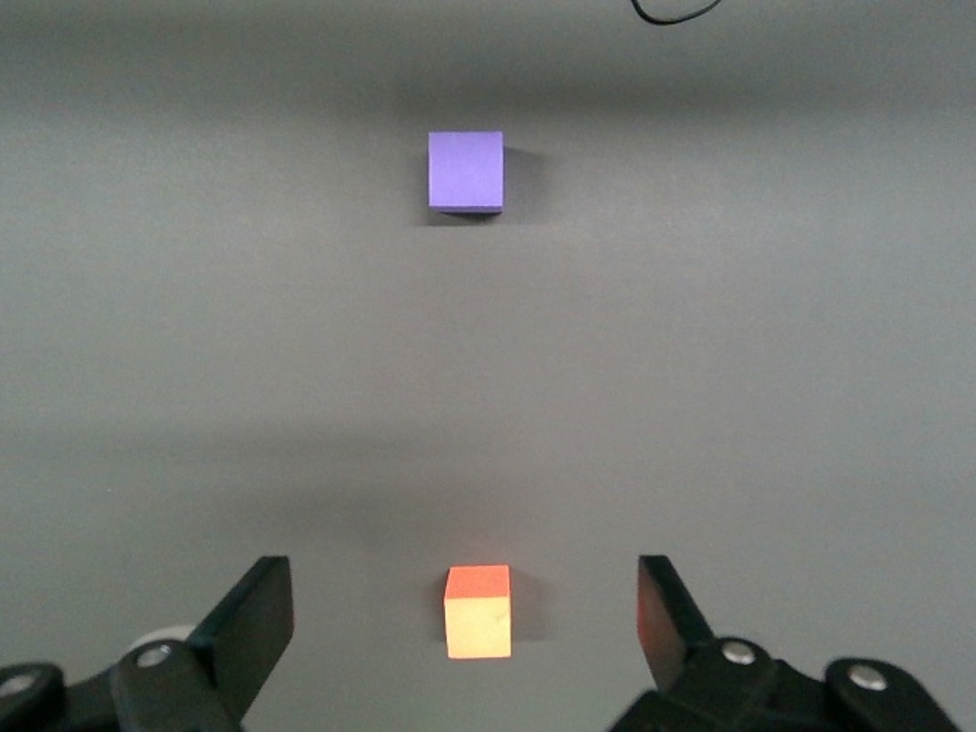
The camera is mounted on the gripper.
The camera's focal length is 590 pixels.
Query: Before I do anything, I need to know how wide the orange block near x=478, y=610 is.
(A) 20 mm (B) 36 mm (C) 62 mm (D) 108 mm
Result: (C) 62 mm
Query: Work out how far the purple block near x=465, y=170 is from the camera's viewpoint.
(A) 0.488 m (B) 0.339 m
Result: (A) 0.488 m
